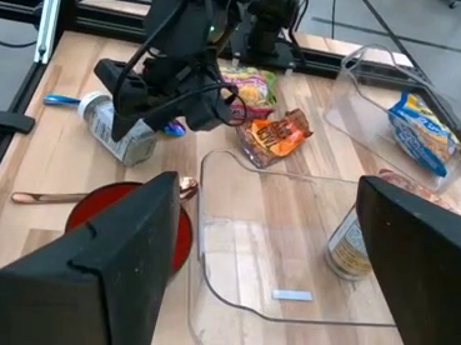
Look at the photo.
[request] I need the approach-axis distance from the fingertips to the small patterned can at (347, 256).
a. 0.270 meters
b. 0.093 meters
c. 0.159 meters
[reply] a
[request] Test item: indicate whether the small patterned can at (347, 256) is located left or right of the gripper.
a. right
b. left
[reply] a
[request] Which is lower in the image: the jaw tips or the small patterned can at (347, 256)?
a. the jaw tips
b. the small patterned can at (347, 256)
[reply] b
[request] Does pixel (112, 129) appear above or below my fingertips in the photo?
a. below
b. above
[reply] b
